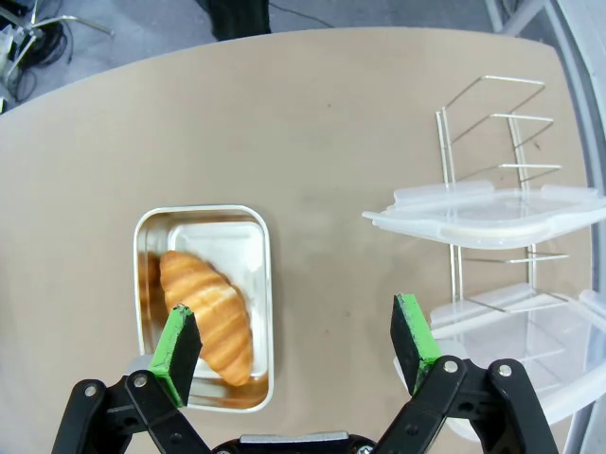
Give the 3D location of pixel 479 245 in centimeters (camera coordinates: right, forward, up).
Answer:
(9.0, 16.1, -0.6)

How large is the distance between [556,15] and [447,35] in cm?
161.7

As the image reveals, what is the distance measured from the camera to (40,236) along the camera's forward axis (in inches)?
14.16

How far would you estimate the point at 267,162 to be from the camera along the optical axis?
338mm

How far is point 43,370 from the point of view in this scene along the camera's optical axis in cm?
35.9

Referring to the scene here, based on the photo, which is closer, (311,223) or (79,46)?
(311,223)

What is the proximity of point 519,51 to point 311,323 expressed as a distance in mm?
399

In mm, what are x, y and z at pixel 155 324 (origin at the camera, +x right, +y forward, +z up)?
(-145, 310, -89)

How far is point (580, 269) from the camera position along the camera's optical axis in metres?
0.305

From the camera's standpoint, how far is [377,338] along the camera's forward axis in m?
0.327

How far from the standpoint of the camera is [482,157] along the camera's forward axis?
0.320 metres

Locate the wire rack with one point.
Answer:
(493, 123)

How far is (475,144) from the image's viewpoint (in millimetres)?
320

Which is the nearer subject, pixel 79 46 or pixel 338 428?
pixel 338 428

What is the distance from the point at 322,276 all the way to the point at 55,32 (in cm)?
208.5

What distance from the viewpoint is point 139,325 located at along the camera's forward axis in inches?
11.31

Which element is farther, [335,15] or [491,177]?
[335,15]

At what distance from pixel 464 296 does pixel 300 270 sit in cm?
16.9
